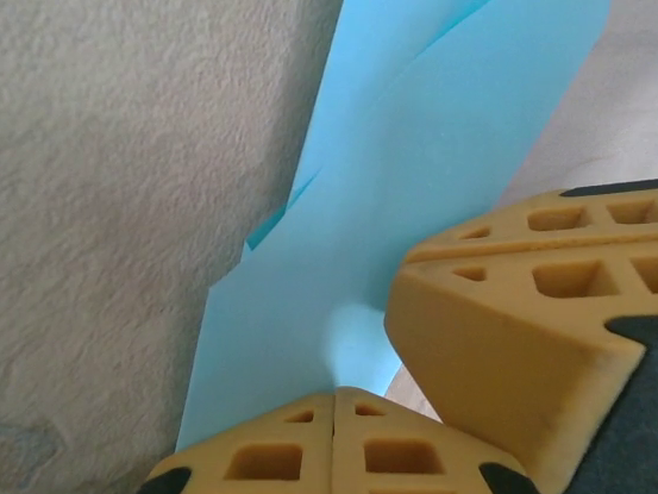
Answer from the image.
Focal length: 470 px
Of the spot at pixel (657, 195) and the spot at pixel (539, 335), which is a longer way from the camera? the spot at pixel (657, 195)
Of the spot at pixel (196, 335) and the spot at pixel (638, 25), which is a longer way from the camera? the spot at pixel (638, 25)
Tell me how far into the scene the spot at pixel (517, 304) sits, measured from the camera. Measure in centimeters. 6.2 centimeters
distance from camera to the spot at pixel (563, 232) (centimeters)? 7.6 centimeters
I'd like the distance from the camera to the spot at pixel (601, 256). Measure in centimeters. 6.9 centimeters
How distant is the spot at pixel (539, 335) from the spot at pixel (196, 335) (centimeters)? 4.7 centimeters
